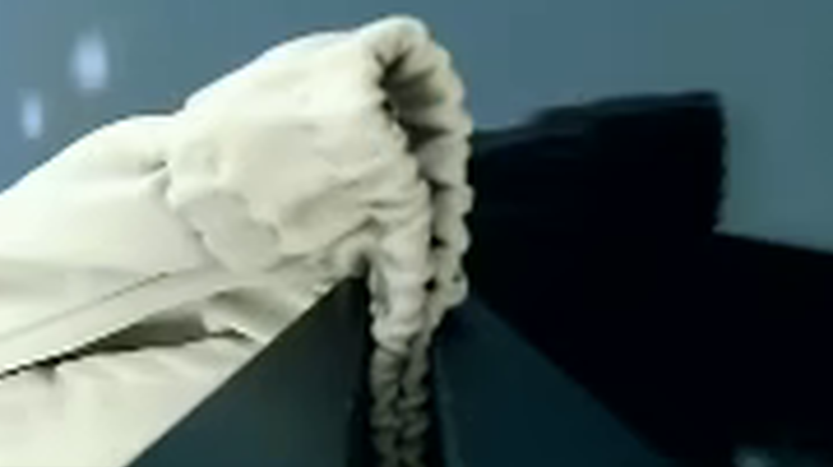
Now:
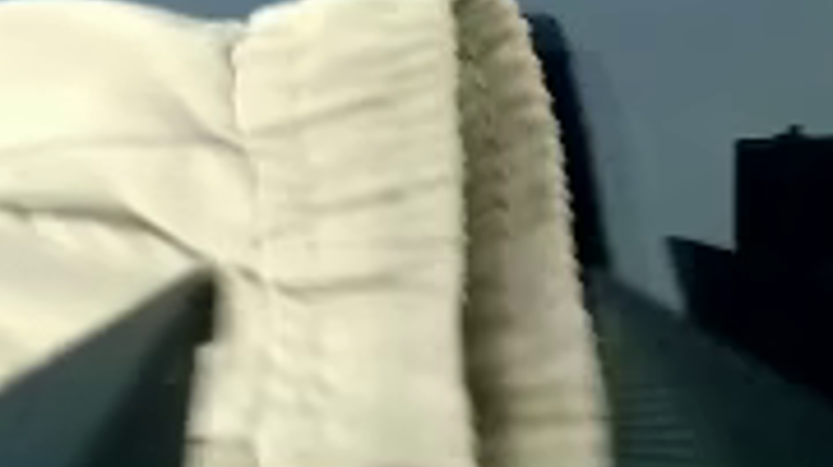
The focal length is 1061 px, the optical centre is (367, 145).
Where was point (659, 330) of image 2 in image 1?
on the gripper
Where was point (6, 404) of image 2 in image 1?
on the gripper
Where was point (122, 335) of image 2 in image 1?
on the gripper
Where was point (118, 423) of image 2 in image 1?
on the gripper
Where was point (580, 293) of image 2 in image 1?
moved
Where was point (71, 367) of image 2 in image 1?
on the gripper
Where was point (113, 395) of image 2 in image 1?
on the gripper
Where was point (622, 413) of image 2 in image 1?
on the gripper
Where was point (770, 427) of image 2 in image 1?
on the gripper
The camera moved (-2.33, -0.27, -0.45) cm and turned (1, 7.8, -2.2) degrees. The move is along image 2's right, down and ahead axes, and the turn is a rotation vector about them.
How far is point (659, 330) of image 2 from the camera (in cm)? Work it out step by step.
In image 1: it moves with the camera, so can't triangulate
Estimated depth ≈ 13.9 cm
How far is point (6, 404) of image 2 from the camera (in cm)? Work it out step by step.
In image 1: it moves with the camera, so can't triangulate
Estimated depth ≈ 11.7 cm
